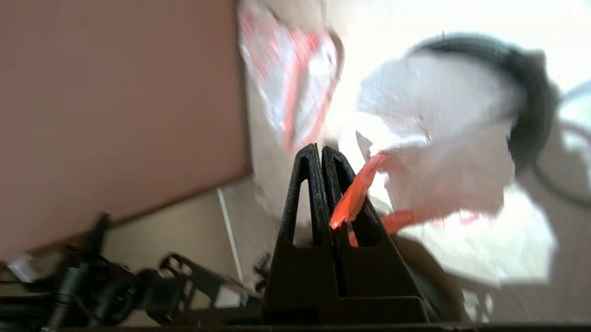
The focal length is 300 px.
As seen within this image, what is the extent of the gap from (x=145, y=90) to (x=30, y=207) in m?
0.357

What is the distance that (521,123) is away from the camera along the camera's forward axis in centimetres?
62.4

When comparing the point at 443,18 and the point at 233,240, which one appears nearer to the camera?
the point at 443,18

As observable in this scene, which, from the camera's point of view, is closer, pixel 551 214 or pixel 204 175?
pixel 551 214

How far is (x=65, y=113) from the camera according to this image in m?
0.623

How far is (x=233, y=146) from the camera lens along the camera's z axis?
39.86 inches

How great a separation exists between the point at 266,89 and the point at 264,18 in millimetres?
246

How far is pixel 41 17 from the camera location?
0.569m

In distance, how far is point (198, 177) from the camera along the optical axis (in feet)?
3.017

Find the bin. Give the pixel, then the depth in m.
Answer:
(530, 105), 0.611 m

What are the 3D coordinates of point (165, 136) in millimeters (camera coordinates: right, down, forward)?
(-360, -85, 818)

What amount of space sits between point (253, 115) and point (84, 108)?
52.1 cm

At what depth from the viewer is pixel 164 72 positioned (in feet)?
2.588

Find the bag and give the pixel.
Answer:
(443, 139)

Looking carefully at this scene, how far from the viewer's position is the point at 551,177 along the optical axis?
611 millimetres

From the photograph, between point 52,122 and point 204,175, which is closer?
point 52,122

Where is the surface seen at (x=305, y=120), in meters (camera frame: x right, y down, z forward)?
(0.029, -0.140, 0.887)

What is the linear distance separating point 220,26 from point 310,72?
1.131 ft

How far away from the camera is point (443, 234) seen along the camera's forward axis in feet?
2.513
